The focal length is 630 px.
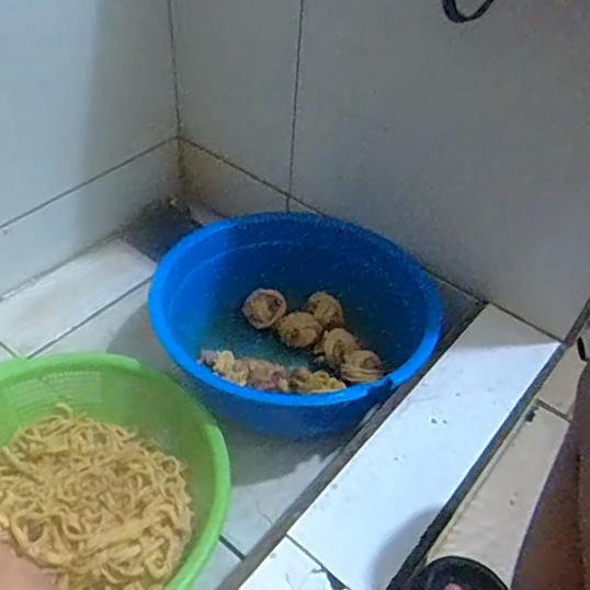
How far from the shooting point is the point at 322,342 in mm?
777

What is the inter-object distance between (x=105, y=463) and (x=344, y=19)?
52.3cm

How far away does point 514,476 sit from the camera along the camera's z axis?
0.845 metres

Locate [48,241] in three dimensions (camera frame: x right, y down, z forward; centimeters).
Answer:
(-33.0, -7.1, 84.7)

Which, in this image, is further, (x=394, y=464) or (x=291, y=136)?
(x=291, y=136)

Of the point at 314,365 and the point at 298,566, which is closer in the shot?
the point at 298,566

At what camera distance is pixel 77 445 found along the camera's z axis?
2.098 feet

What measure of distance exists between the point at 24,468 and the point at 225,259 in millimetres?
346

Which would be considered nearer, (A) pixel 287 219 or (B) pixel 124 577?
(B) pixel 124 577

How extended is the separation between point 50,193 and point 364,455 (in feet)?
1.723

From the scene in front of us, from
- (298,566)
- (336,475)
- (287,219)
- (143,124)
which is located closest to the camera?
(298,566)

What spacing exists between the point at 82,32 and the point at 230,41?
0.595ft

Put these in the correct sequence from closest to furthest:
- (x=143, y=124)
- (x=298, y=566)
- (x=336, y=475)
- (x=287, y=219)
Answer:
1. (x=298, y=566)
2. (x=336, y=475)
3. (x=287, y=219)
4. (x=143, y=124)

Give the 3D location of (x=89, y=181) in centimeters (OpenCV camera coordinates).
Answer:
(-28.2, -15.6, 86.7)

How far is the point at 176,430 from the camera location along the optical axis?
66.9 cm

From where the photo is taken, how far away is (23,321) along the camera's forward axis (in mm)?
807

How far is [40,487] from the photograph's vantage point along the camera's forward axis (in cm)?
58.6

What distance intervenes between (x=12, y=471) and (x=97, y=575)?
164 mm

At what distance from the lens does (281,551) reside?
1.727 ft

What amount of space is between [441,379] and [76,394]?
16.34 inches

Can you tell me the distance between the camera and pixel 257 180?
0.907m

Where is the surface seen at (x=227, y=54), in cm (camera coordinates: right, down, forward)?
(-8.8, -31.3, 82.1)

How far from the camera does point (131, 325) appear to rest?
850mm
